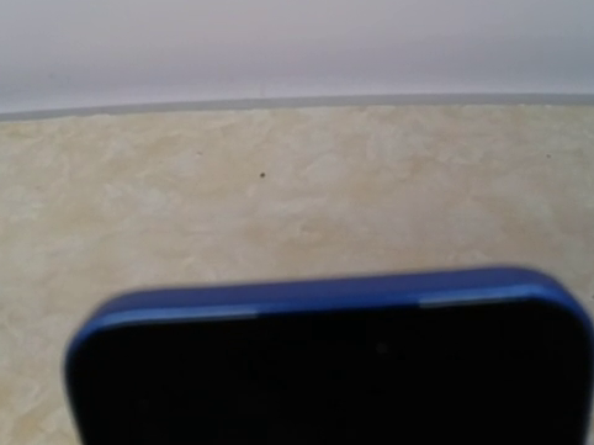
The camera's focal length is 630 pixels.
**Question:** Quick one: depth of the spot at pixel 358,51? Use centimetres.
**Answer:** Approx. 38.5 cm.

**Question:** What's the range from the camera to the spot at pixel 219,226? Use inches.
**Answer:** Approx. 12.6 in.

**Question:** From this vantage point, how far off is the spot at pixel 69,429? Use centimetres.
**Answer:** Approx. 24.7 cm.

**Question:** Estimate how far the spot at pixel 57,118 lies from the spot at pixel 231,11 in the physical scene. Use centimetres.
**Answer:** Approx. 13.9 cm.

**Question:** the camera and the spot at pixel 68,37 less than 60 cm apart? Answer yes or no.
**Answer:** Yes.

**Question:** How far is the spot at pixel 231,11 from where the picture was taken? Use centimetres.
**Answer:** Approx. 37.2 cm.

